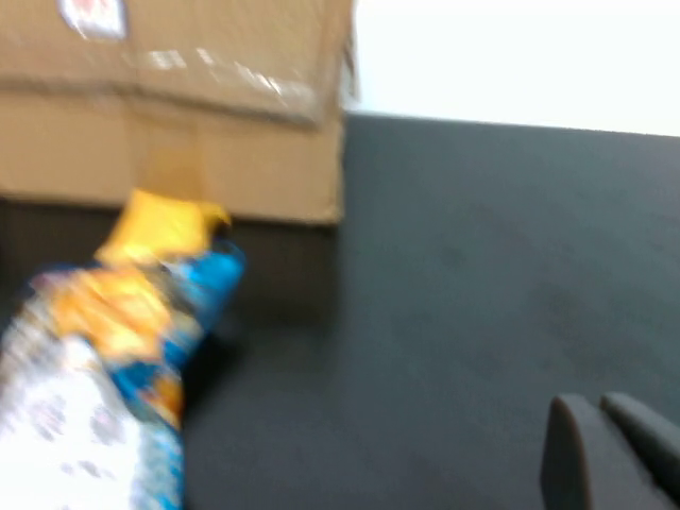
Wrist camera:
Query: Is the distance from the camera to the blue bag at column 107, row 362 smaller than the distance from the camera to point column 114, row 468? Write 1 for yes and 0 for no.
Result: 0
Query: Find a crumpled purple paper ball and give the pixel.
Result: No crumpled purple paper ball in view.
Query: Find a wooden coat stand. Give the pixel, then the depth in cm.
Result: Not in this picture.
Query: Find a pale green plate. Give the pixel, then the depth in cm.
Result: Pale green plate not visible.
